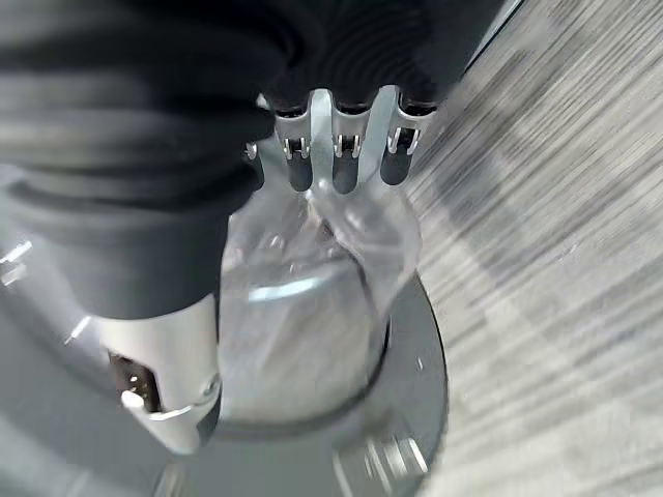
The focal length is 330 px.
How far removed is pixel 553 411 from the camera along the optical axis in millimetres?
438

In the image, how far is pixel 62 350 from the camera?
0.514 feet

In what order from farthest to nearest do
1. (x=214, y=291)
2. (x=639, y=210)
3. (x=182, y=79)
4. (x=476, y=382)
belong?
(x=476, y=382)
(x=639, y=210)
(x=214, y=291)
(x=182, y=79)

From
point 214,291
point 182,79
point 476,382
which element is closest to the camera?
point 182,79

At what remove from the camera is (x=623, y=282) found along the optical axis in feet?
1.30

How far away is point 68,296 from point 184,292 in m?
0.12

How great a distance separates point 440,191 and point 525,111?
0.15 meters

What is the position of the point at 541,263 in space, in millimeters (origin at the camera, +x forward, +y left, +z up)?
(453, -312, 1)

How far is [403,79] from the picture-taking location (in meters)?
0.09

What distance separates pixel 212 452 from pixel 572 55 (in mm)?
603

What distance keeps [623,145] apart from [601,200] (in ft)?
0.23

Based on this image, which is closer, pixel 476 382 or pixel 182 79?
pixel 182 79

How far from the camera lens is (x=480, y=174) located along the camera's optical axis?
19.98 inches

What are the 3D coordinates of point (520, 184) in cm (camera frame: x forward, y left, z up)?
(47.1, -29.4, 11.4)

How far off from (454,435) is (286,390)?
1.415 feet

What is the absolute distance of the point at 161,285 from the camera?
6.2cm

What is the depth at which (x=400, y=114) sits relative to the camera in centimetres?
13.2

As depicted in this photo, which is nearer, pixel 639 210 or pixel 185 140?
pixel 185 140

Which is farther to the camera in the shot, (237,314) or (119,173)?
(237,314)

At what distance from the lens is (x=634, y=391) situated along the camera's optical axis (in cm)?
38.6

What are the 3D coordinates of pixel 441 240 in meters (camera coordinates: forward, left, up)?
(0.546, -0.211, 0.040)

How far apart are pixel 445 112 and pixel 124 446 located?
0.60m

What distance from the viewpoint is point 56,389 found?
149mm
